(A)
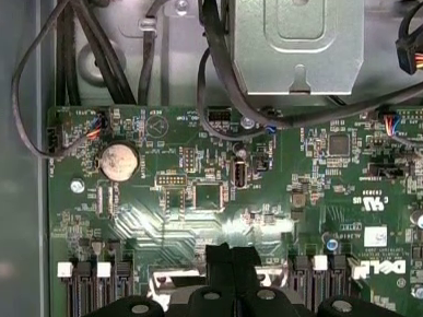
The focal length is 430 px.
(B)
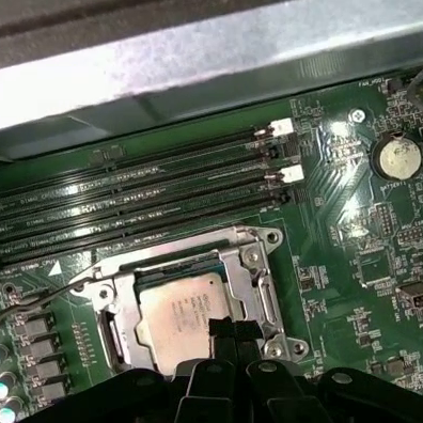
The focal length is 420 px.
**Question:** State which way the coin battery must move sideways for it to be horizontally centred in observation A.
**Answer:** Right.

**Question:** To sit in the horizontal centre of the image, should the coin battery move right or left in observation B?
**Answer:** Left.

